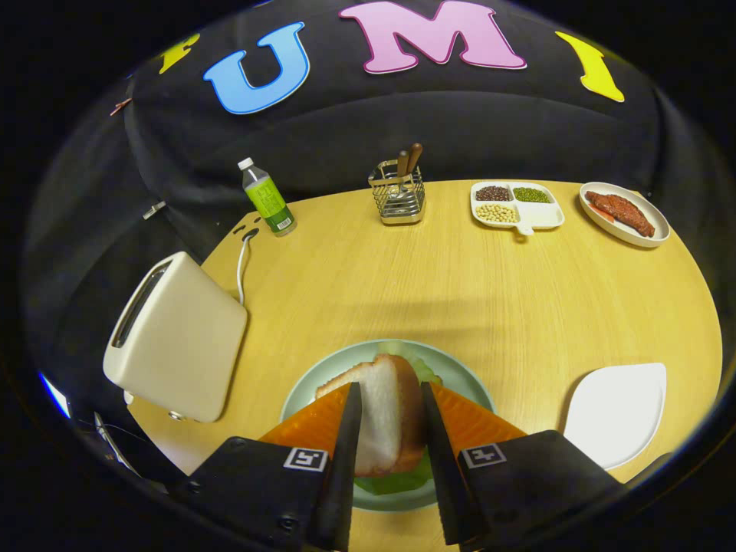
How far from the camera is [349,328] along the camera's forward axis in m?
0.30

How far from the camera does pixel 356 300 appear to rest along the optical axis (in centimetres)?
33.2

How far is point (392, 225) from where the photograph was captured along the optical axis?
1.456ft

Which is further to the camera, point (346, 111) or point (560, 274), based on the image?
point (346, 111)

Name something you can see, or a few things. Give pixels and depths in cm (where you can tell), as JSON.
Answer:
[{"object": "toaster", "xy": [177, 337], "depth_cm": 21.6}, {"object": "drink bottle", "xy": [266, 198], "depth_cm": 48.1}, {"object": "bare white tray", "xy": [619, 414]}, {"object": "round wooden bench", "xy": [476, 284], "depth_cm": 29.1}, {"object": "wire caddy", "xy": [397, 195]}, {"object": "green plate", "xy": [460, 376], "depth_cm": 20.0}]

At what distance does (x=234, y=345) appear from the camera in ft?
1.01

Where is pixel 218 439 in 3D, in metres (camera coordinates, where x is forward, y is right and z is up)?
(0.218, -0.209, -0.244)

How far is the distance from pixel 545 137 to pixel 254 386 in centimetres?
77.7

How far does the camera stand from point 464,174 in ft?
1.74

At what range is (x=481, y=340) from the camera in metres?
0.23

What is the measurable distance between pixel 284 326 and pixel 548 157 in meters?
0.69

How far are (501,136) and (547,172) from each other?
161 millimetres

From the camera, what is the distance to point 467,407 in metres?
0.10

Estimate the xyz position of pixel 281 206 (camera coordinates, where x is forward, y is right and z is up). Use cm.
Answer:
(51.5, -19.2, 17.6)

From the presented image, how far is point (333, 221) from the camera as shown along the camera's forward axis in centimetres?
53.0

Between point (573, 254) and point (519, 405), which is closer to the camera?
point (519, 405)

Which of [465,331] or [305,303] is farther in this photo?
[305,303]

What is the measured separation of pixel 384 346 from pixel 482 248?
22.3cm
